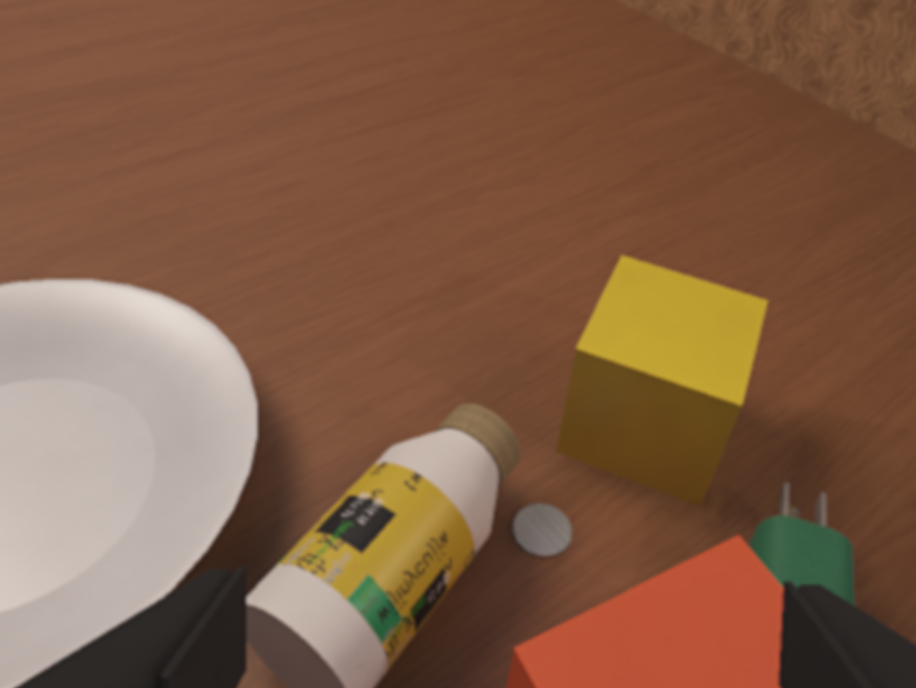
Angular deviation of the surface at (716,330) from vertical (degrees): 90
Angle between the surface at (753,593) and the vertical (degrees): 90
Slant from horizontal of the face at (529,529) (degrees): 0
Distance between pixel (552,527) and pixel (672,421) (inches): 2
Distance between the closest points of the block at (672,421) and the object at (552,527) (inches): 1
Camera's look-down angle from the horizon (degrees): 45
